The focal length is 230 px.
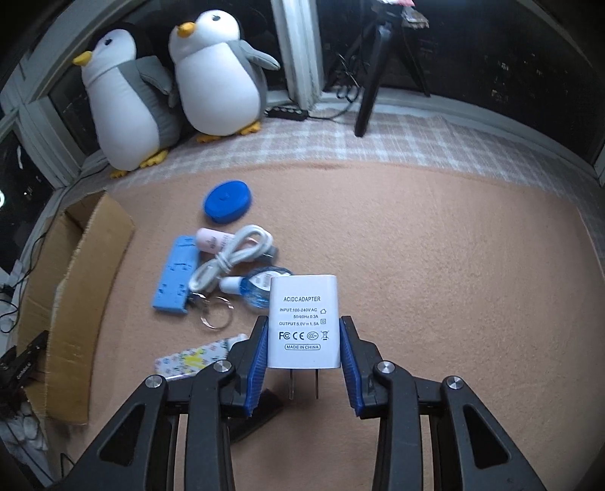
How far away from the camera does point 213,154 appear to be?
11.19 inches

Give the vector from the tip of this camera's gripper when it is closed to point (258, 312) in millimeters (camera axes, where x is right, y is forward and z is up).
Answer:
(-35, 39, 0)

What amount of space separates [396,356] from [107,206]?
300 mm

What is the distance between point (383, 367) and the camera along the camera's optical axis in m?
0.076

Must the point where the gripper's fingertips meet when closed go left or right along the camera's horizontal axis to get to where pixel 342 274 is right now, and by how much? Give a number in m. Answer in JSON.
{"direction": "right", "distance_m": 0.028}

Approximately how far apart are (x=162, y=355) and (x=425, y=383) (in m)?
0.187

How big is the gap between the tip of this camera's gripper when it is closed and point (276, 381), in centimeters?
5.0

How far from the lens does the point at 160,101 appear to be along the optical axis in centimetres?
24.7

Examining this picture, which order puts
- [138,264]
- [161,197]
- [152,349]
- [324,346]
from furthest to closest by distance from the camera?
[161,197] → [138,264] → [152,349] → [324,346]

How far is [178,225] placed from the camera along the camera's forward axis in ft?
0.732

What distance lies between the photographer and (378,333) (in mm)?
150

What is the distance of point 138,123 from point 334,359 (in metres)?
0.399

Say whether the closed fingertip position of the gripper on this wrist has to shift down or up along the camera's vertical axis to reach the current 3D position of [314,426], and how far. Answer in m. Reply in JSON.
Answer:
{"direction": "down", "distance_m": 0.070}

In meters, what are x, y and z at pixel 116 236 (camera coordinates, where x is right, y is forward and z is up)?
(-0.207, 0.197, 0.029)

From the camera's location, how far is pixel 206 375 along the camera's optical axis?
0.071 meters

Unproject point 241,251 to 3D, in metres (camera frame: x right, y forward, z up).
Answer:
(-0.046, 0.171, 0.008)

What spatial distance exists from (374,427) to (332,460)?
0.117ft

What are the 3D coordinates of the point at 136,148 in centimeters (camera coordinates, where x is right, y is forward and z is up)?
(-27.0, 27.1, 18.4)

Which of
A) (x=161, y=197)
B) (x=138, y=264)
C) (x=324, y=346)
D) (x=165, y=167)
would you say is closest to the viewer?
(x=324, y=346)

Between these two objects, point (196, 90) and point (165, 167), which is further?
point (165, 167)

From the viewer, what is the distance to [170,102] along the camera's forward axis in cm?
25.8

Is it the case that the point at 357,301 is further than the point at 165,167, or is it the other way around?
the point at 165,167

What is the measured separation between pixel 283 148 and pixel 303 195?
0.095 metres

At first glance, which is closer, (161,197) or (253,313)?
(253,313)

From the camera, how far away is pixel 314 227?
0.652 ft

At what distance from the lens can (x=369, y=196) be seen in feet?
0.683

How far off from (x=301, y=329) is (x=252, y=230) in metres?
0.092
